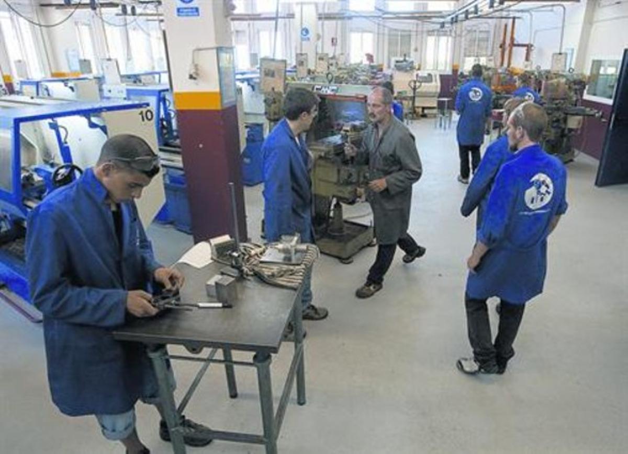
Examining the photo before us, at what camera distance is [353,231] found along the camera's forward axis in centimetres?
397

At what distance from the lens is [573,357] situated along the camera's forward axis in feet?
8.09

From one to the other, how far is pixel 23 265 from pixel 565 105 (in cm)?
675

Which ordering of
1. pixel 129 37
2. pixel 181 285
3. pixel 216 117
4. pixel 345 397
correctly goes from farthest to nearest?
pixel 129 37
pixel 216 117
pixel 345 397
pixel 181 285

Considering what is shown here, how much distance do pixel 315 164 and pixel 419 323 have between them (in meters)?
1.50

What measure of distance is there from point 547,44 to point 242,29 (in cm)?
830

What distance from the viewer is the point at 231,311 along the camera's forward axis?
59.0 inches

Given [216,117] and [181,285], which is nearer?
[181,285]

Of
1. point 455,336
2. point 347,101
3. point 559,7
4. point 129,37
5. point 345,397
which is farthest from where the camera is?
point 129,37

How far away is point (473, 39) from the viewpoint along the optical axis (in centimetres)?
1324

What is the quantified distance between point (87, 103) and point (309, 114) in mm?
1957

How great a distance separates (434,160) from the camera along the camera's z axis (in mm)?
7027

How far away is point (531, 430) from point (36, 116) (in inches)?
125

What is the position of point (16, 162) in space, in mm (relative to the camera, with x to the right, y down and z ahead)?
(-1782, -389, 2537)

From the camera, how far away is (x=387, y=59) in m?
13.6

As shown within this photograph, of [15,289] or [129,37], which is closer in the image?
[15,289]

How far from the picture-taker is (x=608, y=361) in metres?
2.43

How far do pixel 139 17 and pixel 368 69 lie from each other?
6.01 meters

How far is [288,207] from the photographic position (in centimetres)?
234

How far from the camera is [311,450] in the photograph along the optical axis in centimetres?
191

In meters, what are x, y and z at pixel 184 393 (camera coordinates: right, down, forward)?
(-0.69, 0.89, 2.26)

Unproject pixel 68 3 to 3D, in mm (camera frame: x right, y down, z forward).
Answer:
(-4047, -3688, 6992)

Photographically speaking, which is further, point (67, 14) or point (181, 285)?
point (67, 14)
